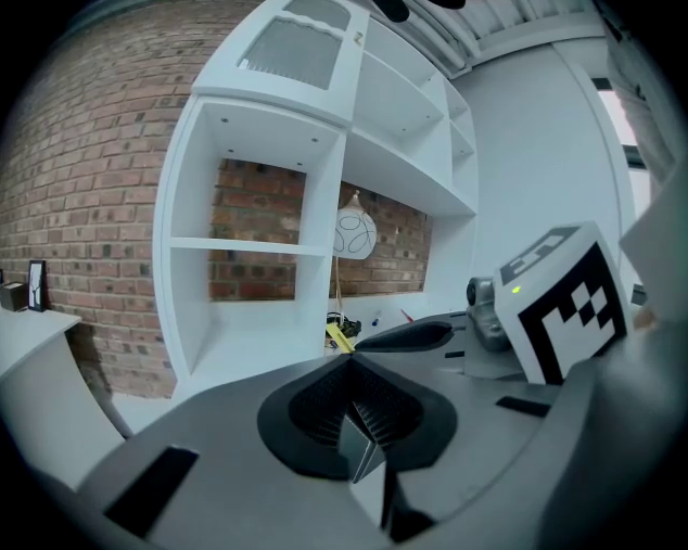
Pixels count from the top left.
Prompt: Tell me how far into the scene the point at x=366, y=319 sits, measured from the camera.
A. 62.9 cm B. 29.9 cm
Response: A

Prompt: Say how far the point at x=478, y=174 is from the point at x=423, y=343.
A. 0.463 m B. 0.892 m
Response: B

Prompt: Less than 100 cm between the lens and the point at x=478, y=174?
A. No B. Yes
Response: B

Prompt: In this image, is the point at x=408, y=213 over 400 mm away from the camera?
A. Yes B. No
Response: A

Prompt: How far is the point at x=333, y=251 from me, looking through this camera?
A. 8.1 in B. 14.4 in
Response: B

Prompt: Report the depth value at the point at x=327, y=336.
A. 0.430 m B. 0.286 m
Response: A

